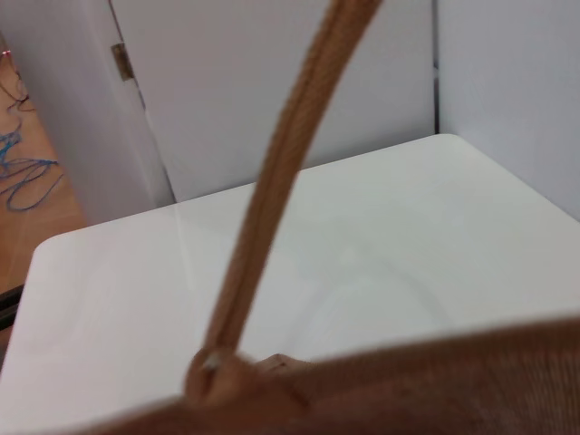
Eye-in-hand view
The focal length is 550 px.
<question>How far does the spot at pixel column 155, row 126 sit from the spot at pixel column 325, row 257? (Unit: inches)</question>
<answer>About 10.9in</answer>
<question>Could you estimate how far the spot at pixel column 33, row 304 is from the camera? (Unit: inches)</question>
<answer>About 23.3in</answer>
<question>Determine whether the spot at pixel column 221, row 187 or the spot at pixel column 325, row 257 is closer to the camera.</question>
<answer>The spot at pixel column 325, row 257</answer>
<question>How long would a straight line from the spot at pixel column 221, row 187 to the spot at pixel column 33, row 304 be? (Unit: inches)</question>
<answer>About 10.7in</answer>
<question>How far apart, point to point, are the spot at pixel column 188, row 245 and the spot at pixel column 203, row 276? (Unit: inches)</question>
<answer>About 2.8in</answer>
